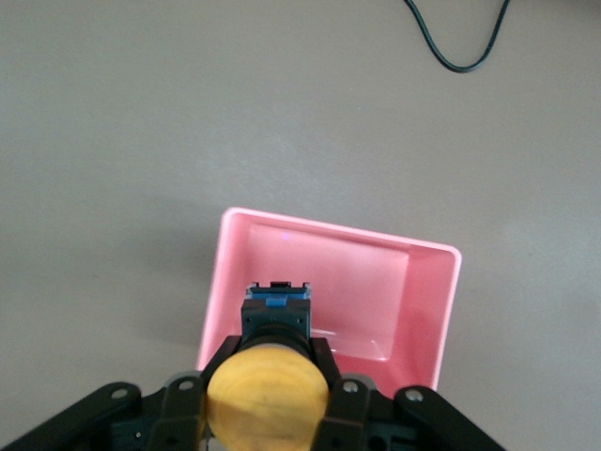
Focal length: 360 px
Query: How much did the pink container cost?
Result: Can't tell from the photo.
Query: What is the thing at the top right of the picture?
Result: A dark, looped cable or cord.
Query: Which object, the small pink-red rectangular plastic bin at pixel 427,311 or the spot at pixel 423,144, has more distance to the camera?
Result: spot at pixel 423,144
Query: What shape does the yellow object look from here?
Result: Round.
